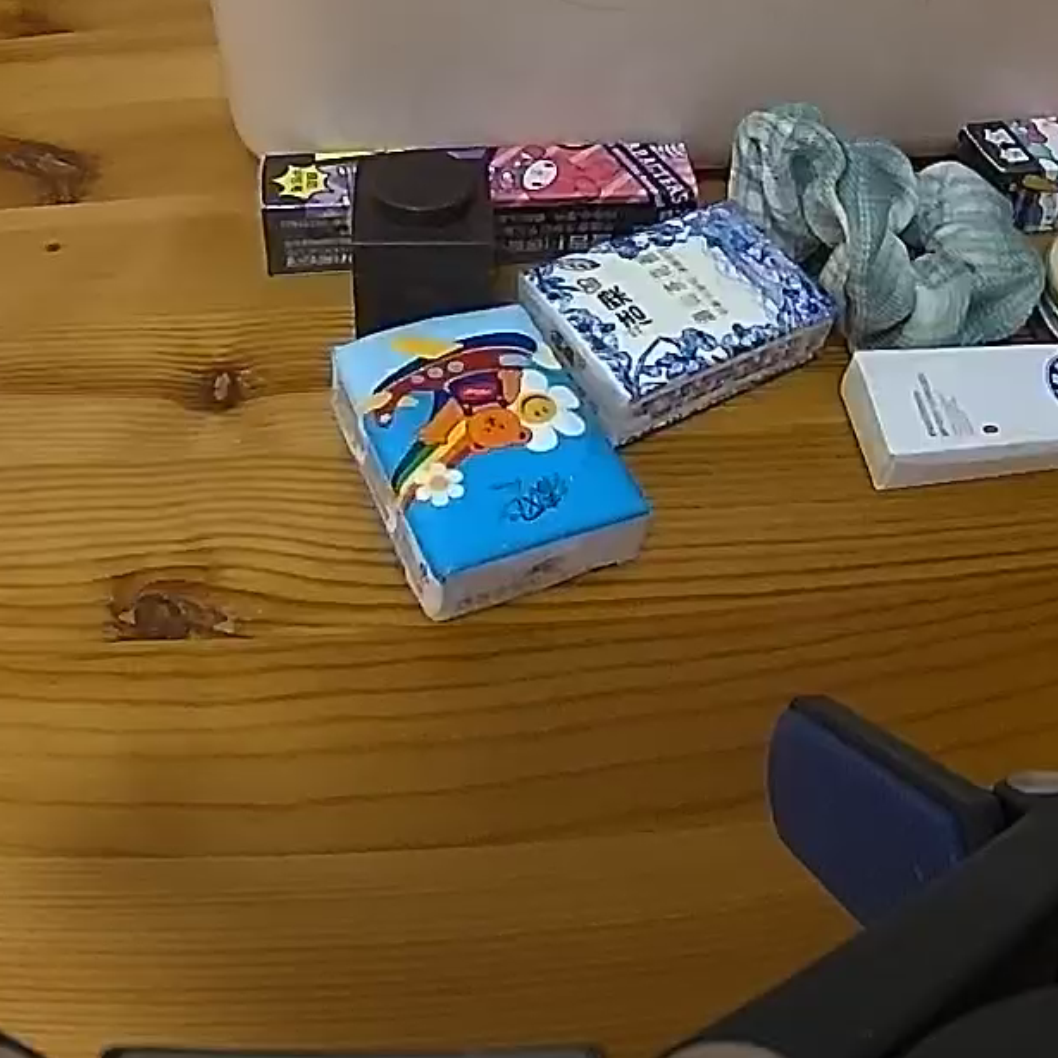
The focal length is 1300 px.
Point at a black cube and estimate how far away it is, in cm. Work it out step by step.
Position in the image: (424, 242)
Edge pixels: (403, 153), (433, 317)
Apparent span = sqrt((433 - 403)^2 + (317 - 153)^2) = 167 px
Real span: about 3.9 cm
Depth = focal length * real span / apparent span = 1300 * 3.9 / 167 = 30.4 cm
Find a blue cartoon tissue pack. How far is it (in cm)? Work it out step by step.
Position in the image: (490, 466)
Edge pixels: (369, 496), (587, 403)
Apparent span = sqrt((587 - 369)^2 + (496 - 403)^2) = 237 px
Real span: about 5.2 cm
Depth = focal length * real span / apparent span = 1300 * 5.2 / 237 = 28.5 cm
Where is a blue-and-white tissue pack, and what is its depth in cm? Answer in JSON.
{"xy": [676, 317], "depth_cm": 29.3}
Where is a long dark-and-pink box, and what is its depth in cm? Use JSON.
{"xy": [572, 176], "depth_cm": 32.8}
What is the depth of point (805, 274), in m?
0.30
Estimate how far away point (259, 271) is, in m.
0.34
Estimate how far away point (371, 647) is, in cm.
26.4
